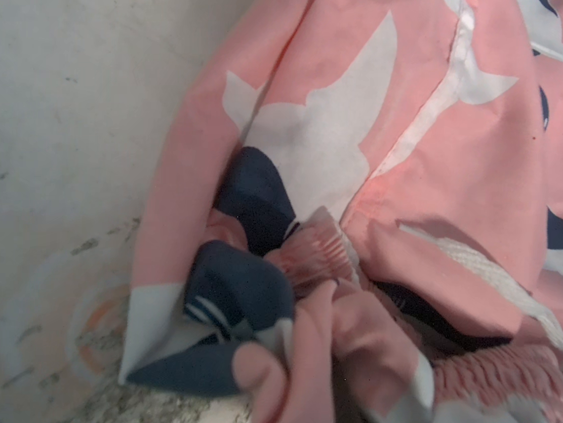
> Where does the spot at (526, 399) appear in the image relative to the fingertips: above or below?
below
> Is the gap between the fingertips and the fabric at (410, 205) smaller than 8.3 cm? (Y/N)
Y
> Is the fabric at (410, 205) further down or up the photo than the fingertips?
up
